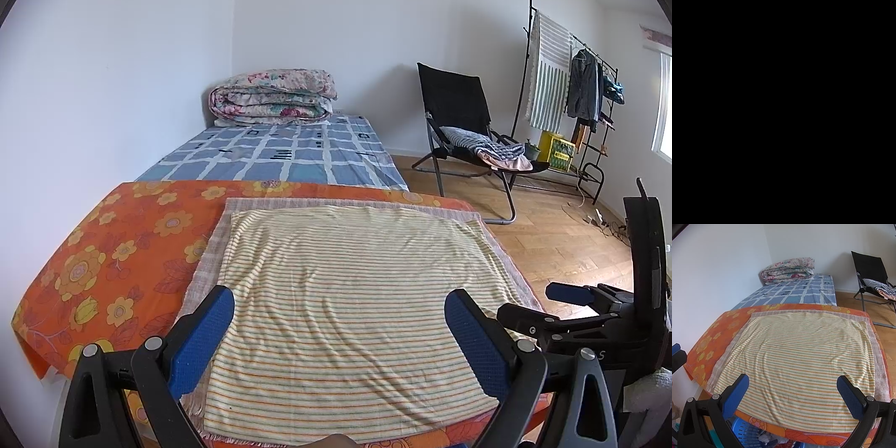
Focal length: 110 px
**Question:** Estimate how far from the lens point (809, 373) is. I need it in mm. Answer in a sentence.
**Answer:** It's roughly 285 millimetres from the lens.

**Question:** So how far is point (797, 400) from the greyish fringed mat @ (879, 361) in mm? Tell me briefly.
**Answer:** Close to 306 millimetres.

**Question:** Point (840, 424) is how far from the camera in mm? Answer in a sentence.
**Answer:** It's roughly 160 millimetres from the lens.

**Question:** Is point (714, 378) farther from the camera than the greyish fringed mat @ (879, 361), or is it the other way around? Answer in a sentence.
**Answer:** My answer is point (714, 378).

